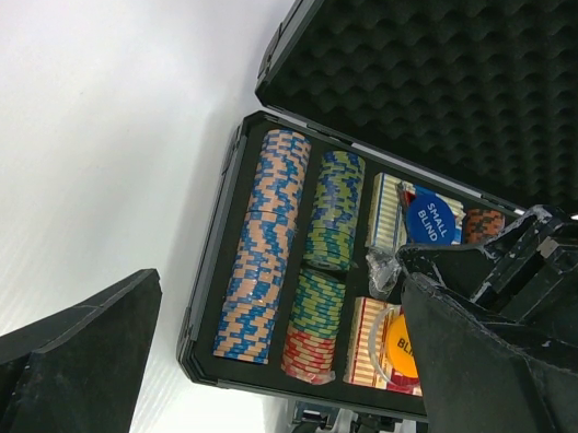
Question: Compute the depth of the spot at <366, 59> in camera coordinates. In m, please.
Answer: Close to 0.305 meters.

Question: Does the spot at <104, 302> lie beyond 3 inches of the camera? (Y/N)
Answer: Y

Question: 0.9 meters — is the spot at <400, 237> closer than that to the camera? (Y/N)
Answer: Y

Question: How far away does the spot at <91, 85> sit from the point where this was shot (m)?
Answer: I'd say 0.343 meters.

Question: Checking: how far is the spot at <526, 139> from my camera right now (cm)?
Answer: The spot at <526, 139> sits about 36.1 centimeters away.

